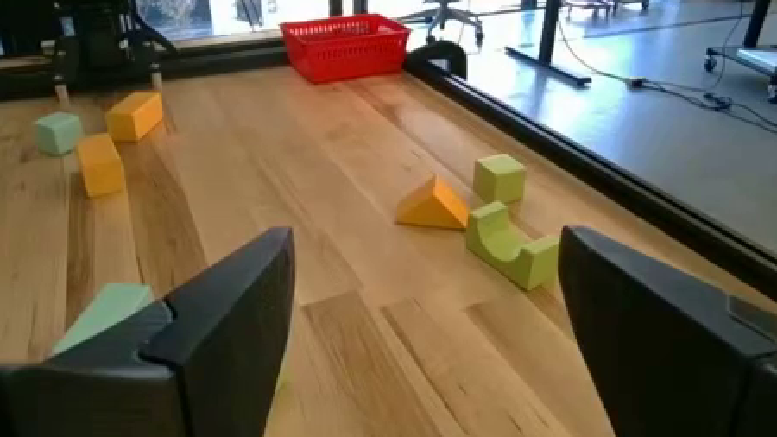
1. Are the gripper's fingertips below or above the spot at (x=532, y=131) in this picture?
Below.
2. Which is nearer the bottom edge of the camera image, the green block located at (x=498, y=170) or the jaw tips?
The jaw tips.
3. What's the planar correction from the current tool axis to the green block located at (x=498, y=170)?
8.4 cm to the right, 11.4 cm down.
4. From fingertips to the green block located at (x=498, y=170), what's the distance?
Roughly 35.0 cm.
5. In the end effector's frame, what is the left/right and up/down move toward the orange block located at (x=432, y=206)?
2.9 cm to the right, 13.0 cm down.
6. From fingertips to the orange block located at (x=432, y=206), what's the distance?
Roughly 31.6 cm.
